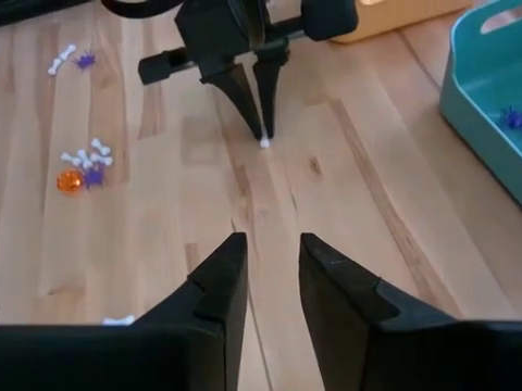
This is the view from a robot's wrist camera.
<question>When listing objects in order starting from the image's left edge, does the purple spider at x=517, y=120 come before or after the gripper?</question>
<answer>after</answer>
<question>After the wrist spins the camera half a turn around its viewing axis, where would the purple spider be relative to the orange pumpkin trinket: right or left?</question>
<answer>left</answer>
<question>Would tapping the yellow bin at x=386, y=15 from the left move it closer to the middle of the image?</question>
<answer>no</answer>
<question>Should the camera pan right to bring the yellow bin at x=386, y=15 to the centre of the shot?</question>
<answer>yes</answer>
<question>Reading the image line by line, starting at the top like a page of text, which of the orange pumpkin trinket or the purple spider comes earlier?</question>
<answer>the purple spider</answer>
